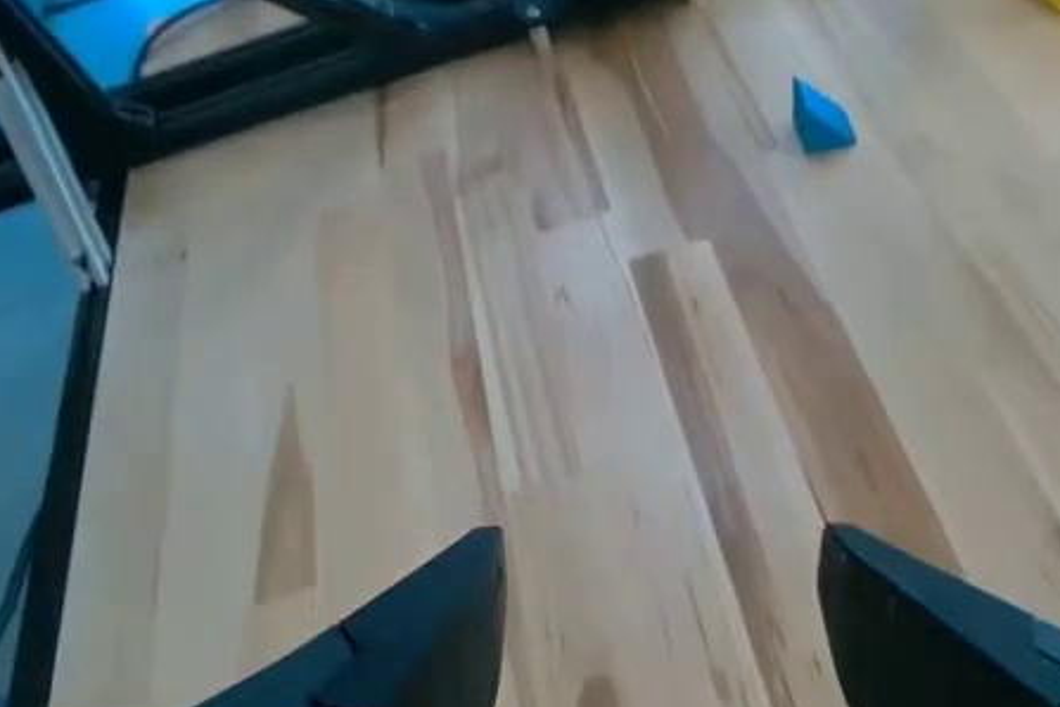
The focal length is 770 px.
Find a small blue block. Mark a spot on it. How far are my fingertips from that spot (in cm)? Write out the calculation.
Where the fingertips would meet: pixel (673, 558), depth ≈ 10.9 cm
Small blue block: pixel (824, 124), depth ≈ 41.1 cm
Forward = object depth − fingertip depth = 41.1 − 10.9 = 30.2 cm
Right of the fingertips ≈ 11.0 cm
Down from the fingertips ≈ -18.0 cm
Distance = √(forward² + right² + down²) = √(30.2² + 11.0² + (-18.0)²) = 36.8 cm
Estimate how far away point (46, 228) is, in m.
0.533
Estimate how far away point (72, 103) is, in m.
0.498
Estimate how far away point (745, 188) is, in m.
0.423
